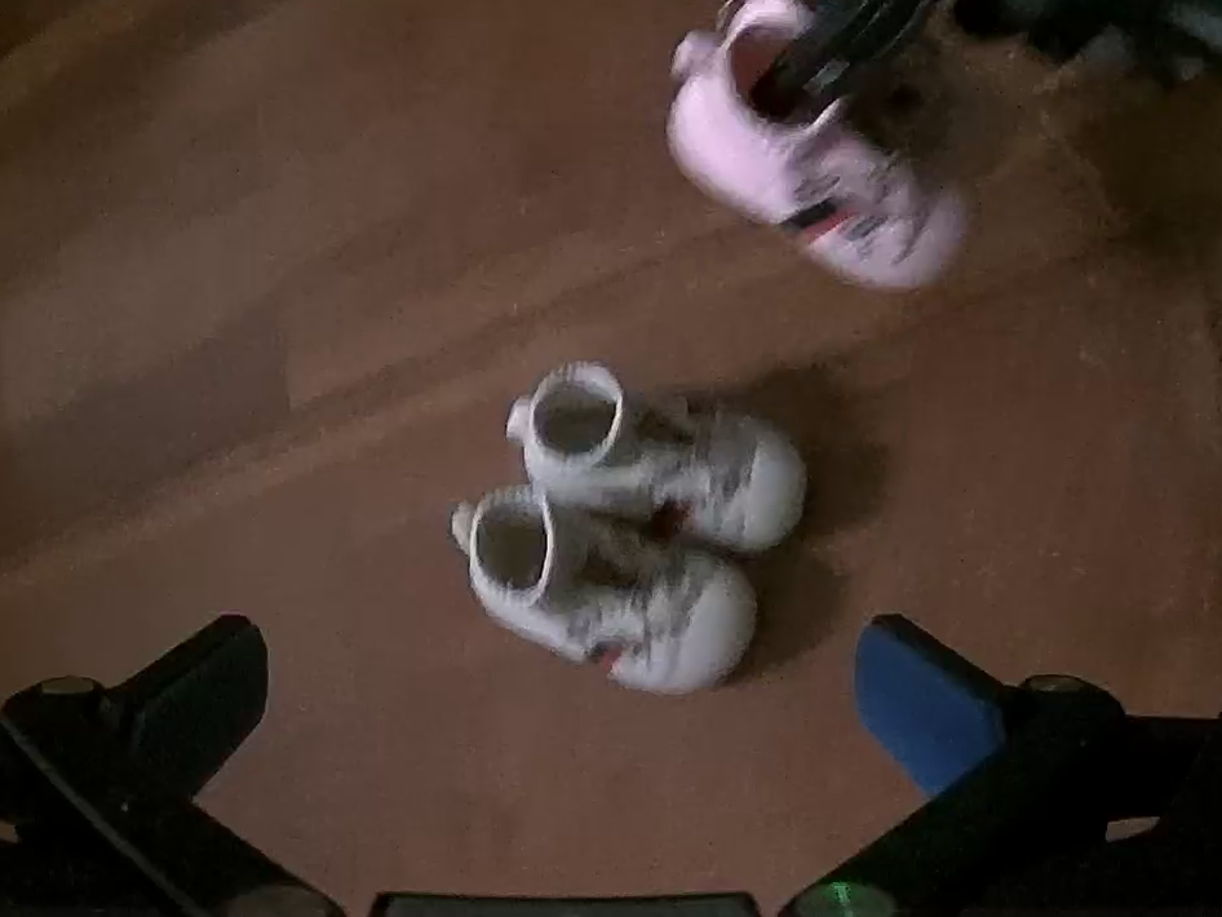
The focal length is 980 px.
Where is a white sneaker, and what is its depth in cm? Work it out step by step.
Position in the image: (668, 620)
Endpoints: (456, 540), (744, 649)
Size in the image = √((744 − 456)² + (649 − 540)²) = 308 px
Physical size ≈ 13.9 cm
Depth = focal length × physical size ÷ size in the image = 980 × 13.9 ÷ 308 = 44.2 cm
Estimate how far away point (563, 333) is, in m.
0.518
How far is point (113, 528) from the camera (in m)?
0.542
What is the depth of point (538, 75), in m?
0.592
